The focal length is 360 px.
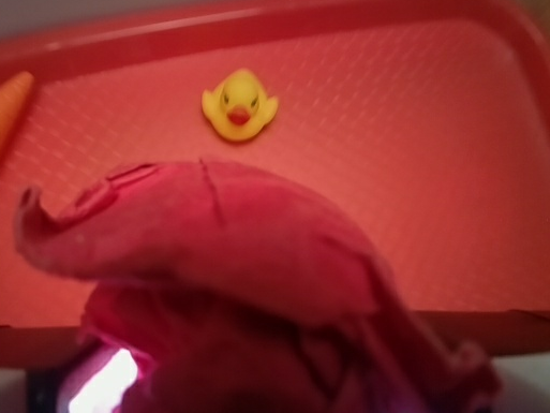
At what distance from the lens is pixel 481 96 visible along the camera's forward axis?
0.216 m

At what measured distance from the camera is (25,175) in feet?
0.514

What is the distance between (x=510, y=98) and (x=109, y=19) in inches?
9.23

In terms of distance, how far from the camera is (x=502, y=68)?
22.5 centimetres

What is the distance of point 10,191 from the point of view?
15.4 centimetres

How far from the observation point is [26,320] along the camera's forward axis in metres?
0.145

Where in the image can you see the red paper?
(237, 312)

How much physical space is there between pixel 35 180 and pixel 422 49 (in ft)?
0.736

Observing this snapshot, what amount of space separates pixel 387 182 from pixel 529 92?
122 mm

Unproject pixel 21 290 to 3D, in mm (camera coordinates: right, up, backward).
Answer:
(-115, -38, -146)

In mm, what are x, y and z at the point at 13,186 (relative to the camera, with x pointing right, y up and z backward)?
(-124, 10, -155)

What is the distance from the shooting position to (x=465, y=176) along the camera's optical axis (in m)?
0.202

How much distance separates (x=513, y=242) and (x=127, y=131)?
216 mm

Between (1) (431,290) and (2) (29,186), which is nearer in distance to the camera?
(2) (29,186)

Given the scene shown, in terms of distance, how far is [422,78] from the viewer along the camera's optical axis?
21.0 centimetres

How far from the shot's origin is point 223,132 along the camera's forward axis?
16.9 centimetres

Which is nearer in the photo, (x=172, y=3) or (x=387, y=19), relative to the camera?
(x=172, y=3)
